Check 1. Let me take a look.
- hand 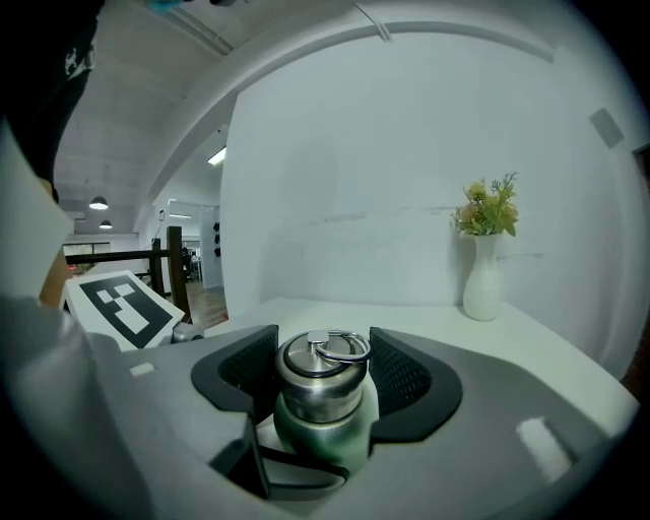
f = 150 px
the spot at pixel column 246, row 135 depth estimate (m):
0.649
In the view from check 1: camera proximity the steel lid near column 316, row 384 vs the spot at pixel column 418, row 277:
steel lid near column 316, row 384
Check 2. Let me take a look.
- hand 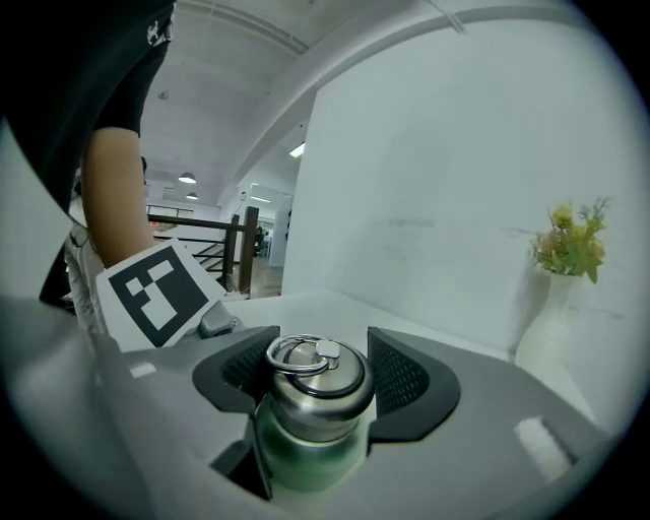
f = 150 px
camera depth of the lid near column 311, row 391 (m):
0.057
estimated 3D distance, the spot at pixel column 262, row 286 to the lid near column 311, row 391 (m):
2.775
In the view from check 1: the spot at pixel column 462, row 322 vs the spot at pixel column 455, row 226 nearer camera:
spot at pixel column 462, row 322
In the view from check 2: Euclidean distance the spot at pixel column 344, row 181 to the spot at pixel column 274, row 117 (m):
1.495
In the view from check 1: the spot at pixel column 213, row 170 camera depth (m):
2.872
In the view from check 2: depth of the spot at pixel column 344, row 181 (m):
0.605
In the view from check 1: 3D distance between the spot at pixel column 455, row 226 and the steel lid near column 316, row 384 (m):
0.504
